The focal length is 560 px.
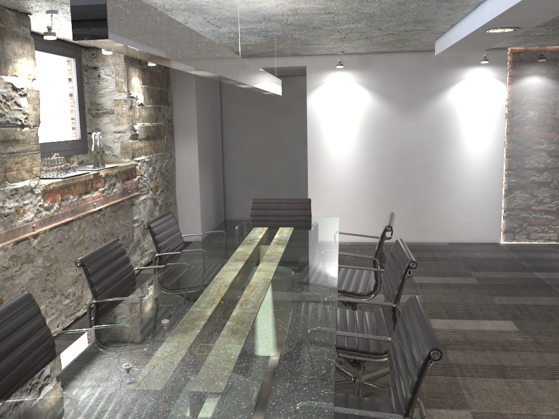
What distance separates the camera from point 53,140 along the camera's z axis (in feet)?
15.2

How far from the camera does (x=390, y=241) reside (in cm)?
656

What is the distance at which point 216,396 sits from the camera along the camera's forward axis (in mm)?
1572

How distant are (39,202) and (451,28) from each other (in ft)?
11.1

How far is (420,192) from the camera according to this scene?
21.1ft

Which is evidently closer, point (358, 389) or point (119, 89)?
point (358, 389)

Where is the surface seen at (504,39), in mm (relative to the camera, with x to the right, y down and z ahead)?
(1708, -1289, 4271)

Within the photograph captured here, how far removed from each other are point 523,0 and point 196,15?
2.01 m

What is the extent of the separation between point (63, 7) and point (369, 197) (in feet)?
13.3

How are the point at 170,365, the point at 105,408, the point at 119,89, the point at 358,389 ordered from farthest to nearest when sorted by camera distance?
the point at 119,89
the point at 358,389
the point at 170,365
the point at 105,408

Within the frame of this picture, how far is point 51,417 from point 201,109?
5601 mm

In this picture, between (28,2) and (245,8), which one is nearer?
(28,2)

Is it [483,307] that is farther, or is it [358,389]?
[483,307]

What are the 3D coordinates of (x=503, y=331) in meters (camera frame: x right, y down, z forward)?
(1.51, 0.82, 3.84)

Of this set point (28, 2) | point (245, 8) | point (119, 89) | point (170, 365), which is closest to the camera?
point (170, 365)

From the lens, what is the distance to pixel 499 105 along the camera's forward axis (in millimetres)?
6180

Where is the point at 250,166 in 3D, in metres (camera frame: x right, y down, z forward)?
(-0.41, -0.60, 7.97)

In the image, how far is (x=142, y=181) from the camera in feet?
18.3

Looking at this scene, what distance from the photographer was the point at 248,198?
8049 millimetres

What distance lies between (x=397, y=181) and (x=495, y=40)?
7.77 feet

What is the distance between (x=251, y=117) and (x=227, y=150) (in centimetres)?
57

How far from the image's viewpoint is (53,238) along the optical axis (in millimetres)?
3835

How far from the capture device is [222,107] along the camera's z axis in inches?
310
